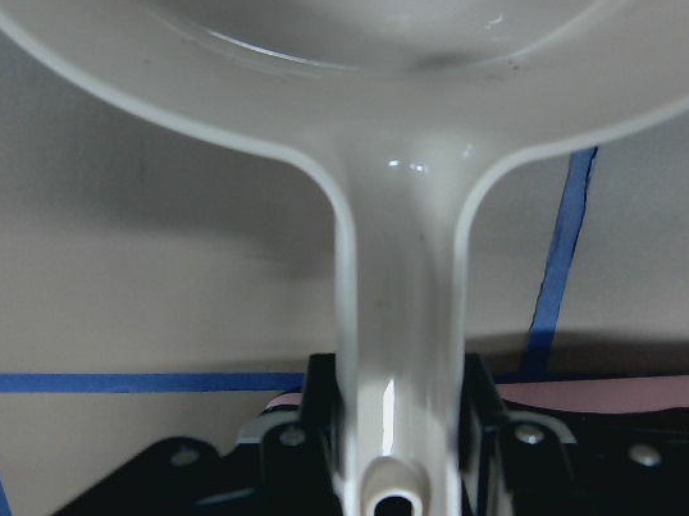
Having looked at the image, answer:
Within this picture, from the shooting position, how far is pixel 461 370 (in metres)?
0.129

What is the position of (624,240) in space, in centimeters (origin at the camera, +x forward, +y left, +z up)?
(22.6, -10.7, 0.7)

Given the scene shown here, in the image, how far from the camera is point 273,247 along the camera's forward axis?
0.221 meters

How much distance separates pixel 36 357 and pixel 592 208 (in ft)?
0.727

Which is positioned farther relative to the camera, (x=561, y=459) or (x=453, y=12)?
(x=453, y=12)

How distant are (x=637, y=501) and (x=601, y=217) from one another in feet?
0.515

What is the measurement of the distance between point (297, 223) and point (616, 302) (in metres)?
0.132

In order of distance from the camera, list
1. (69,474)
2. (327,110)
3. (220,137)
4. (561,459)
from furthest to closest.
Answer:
(69,474), (327,110), (220,137), (561,459)

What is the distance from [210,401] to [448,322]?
0.149m

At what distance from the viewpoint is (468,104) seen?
0.527 ft

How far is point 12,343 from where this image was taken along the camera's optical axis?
9.25 inches

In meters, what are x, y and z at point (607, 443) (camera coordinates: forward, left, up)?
(0.092, -0.041, -0.029)

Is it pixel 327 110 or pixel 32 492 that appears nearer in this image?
pixel 327 110

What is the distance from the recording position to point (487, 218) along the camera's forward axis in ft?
0.720

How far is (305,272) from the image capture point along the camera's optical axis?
22.6 centimetres

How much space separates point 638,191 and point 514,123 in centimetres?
9.9

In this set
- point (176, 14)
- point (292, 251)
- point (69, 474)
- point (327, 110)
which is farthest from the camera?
point (69, 474)

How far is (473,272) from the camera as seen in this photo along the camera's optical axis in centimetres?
23.0

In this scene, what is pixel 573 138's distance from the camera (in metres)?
0.131

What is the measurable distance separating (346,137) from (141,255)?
10.9cm

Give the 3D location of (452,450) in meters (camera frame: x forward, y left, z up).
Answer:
(0.129, -0.023, -0.041)

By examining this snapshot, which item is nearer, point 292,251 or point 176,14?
point 176,14

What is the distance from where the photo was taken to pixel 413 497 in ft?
0.445
